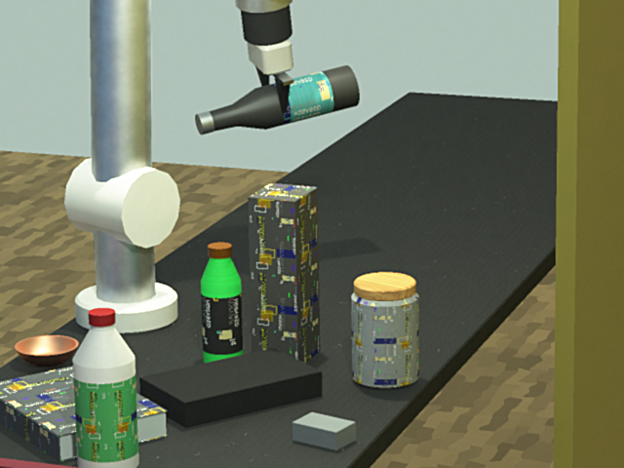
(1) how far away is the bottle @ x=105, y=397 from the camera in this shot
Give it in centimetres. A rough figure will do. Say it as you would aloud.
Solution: two hundred fifty-eight centimetres
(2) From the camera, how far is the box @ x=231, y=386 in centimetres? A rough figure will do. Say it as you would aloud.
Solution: two hundred seventy-eight centimetres
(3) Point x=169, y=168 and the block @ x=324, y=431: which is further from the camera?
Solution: point x=169, y=168
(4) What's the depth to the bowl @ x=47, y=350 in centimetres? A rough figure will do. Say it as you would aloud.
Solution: three hundred centimetres
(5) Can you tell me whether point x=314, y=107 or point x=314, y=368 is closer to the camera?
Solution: point x=314, y=368
